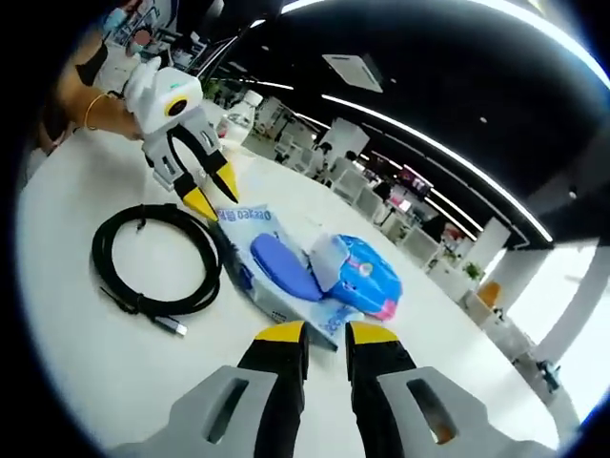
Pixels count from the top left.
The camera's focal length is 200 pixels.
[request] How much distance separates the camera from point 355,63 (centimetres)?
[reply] 220.0 centimetres
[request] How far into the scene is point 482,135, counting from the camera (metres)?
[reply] 1.962 metres
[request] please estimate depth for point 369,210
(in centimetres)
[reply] 240.3 centimetres
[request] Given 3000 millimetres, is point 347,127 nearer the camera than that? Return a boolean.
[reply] False
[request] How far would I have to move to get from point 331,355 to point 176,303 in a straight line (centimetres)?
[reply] 14.9 centimetres
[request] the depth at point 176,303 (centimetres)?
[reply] 11.0 centimetres
